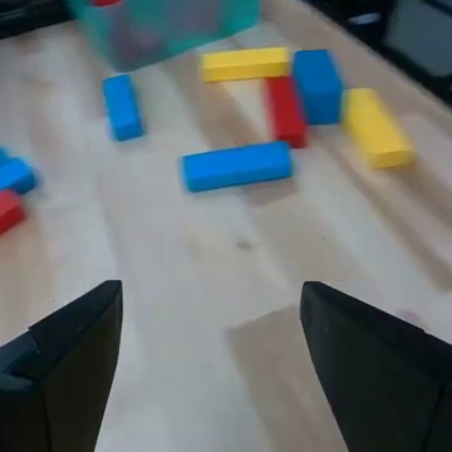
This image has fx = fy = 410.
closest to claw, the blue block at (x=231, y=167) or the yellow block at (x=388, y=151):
the blue block
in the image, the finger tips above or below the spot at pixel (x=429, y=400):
above
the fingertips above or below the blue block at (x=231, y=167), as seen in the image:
below
